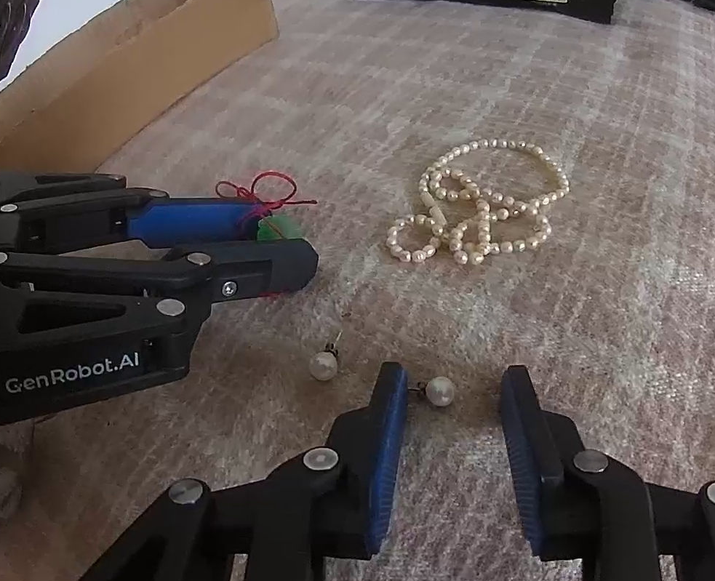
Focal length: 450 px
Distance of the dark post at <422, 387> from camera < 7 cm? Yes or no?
no

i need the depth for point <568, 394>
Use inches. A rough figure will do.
5 in

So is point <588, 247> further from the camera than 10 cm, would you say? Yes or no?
yes

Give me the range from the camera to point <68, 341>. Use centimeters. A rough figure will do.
8 cm

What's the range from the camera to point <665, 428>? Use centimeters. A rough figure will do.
10 cm

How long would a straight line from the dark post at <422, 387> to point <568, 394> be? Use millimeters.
42 mm

